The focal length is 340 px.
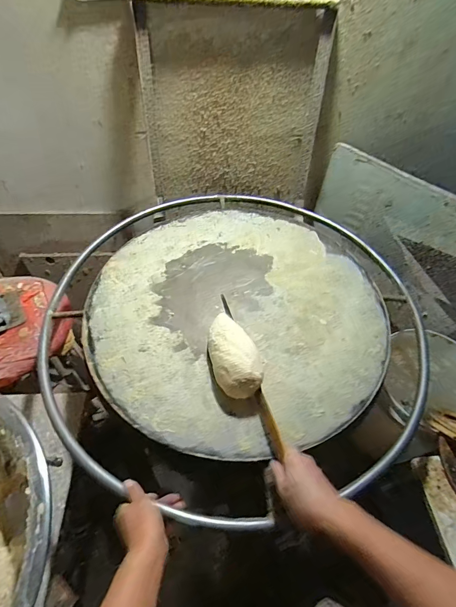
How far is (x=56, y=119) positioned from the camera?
0.961m

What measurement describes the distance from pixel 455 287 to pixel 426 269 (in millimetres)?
90

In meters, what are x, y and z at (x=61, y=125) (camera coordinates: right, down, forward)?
(-0.473, -0.506, 0.974)

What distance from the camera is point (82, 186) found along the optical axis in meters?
1.103

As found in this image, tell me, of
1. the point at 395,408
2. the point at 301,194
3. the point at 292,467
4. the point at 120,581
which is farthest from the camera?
the point at 301,194

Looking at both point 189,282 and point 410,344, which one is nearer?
point 189,282

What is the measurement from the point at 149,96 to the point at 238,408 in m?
0.797

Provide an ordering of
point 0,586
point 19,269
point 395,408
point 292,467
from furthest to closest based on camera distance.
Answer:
1. point 19,269
2. point 395,408
3. point 0,586
4. point 292,467

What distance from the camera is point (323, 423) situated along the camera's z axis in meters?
0.588

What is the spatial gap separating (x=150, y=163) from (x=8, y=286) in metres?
0.523

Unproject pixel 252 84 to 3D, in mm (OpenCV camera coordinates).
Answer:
(65, -575, 898)

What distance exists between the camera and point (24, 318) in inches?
34.36

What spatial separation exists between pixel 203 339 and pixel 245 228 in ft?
1.172

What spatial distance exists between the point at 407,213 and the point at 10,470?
1.154 metres

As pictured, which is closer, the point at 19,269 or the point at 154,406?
the point at 154,406

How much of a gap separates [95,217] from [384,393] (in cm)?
103.5

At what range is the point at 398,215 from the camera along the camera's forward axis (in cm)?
98.2

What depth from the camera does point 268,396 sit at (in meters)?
0.614

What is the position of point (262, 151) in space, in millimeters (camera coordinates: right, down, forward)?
(103, -460, 1035)

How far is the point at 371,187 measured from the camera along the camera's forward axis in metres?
1.001

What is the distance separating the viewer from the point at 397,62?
0.877 metres

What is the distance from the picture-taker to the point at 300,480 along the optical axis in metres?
0.470

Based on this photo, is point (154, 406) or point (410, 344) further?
point (410, 344)
